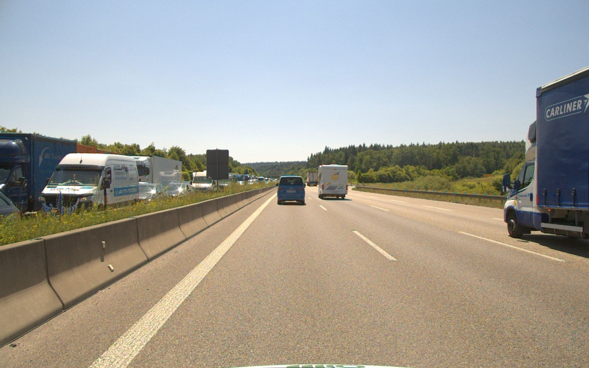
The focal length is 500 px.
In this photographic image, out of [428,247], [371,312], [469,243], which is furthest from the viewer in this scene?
[469,243]

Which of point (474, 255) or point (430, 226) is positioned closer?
point (474, 255)

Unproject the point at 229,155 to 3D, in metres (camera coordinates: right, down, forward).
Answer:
(-3.98, -1.36, 28.15)

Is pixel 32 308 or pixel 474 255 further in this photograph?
pixel 474 255

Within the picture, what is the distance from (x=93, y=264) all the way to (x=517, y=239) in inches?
418

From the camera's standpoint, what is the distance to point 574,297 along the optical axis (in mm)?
6501

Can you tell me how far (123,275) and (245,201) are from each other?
23.0m

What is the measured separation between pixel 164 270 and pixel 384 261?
13.3 ft

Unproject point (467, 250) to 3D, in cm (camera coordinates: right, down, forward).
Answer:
(378, 148, 1110)

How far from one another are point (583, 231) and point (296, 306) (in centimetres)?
875

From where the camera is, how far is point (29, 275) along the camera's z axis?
207 inches

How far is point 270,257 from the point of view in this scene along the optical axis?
382 inches

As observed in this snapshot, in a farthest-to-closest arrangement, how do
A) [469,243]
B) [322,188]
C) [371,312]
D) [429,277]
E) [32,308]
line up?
[322,188] → [469,243] → [429,277] → [371,312] → [32,308]

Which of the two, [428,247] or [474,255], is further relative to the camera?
[428,247]

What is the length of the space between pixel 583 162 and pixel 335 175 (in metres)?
32.5

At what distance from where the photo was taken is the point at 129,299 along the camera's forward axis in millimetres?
6165

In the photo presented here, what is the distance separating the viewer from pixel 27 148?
19.5 metres

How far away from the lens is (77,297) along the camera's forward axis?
6001 mm

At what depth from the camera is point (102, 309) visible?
567cm

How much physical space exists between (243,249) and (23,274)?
5.92m

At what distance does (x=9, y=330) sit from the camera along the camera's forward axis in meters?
4.60

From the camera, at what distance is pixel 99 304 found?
590 cm

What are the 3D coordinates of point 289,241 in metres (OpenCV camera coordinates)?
(-0.24, 1.44, 12.44)
